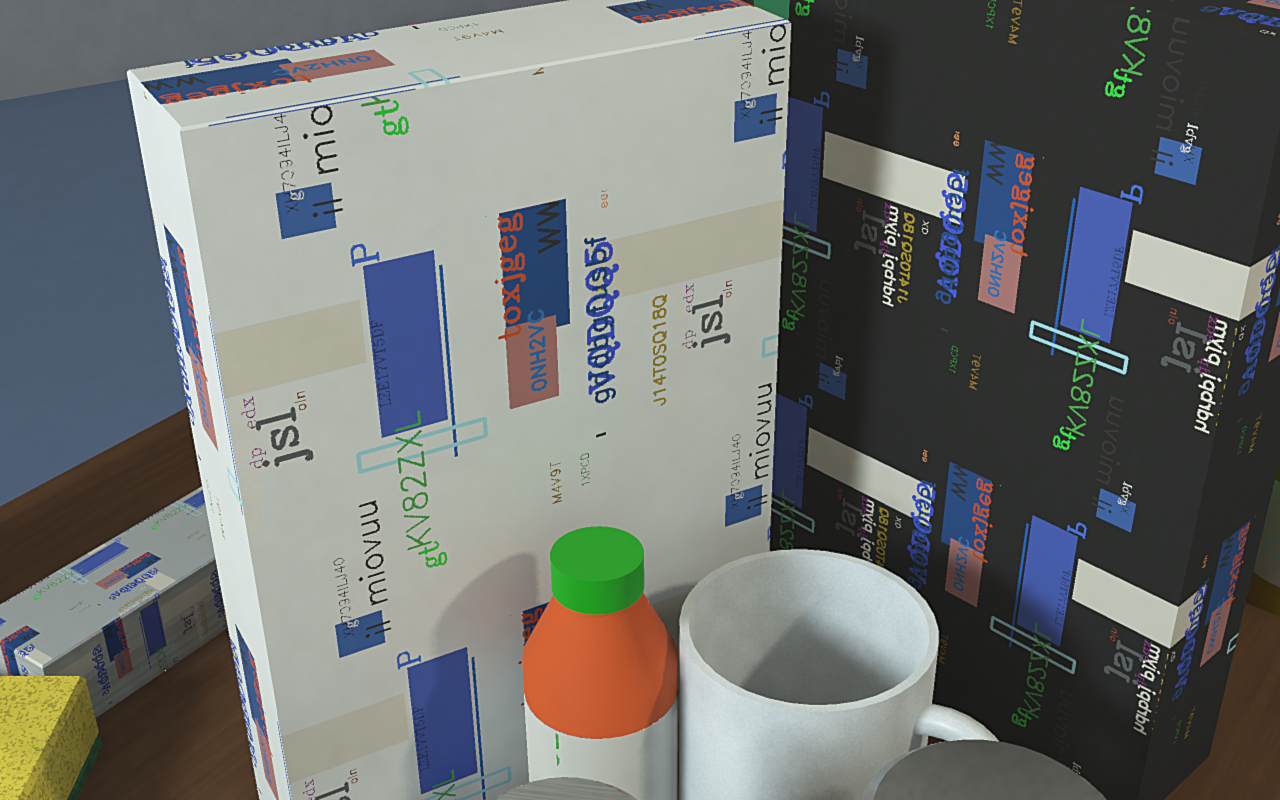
Camera-to-bottle at pixel (602,672) range?

48 centimeters

Identify the one closer to the camera: the box at pixel (464,352) or the spot at (1122,686).

the box at pixel (464,352)

Which one's further back, the spot at (989,334) or the spot at (220,414)?

the spot at (989,334)

Estimate the distance from the camera to the spot at (724,137).

48 centimeters

